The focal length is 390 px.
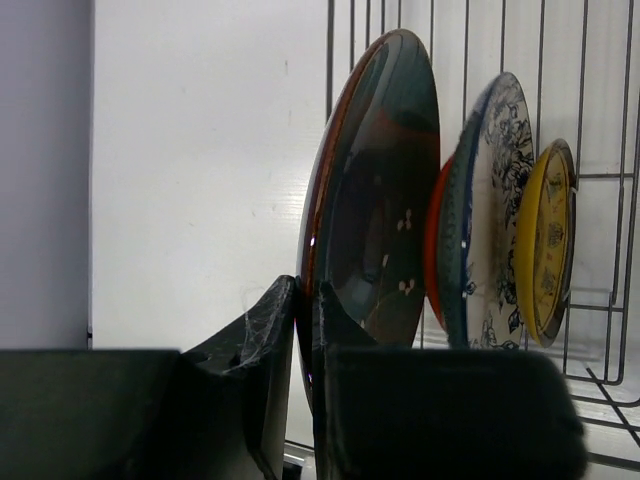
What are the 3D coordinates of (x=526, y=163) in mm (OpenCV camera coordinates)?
(155, -60, 293)

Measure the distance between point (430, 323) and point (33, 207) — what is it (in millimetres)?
536

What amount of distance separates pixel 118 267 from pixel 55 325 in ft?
0.455

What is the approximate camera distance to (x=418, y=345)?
389 millimetres

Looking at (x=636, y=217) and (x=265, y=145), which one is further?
(x=265, y=145)

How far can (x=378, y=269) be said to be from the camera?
188mm

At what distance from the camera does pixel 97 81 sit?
540 mm

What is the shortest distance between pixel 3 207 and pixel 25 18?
9.69 inches

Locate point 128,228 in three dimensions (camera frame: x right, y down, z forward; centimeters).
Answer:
(-26.2, -2.1, 53.4)

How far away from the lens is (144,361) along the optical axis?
3.4cm

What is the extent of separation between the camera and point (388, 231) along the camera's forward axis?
19.2cm

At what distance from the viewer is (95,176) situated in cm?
55.2

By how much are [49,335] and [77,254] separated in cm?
12.2

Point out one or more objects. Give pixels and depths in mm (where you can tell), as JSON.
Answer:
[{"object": "yellowish plate", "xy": [548, 240], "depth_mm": 292}, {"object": "red-orange plate", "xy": [432, 252]}]

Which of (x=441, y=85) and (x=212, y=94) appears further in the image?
(x=212, y=94)

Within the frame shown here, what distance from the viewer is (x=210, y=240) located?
485 millimetres

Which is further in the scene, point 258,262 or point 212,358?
point 258,262

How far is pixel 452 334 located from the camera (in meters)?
0.190
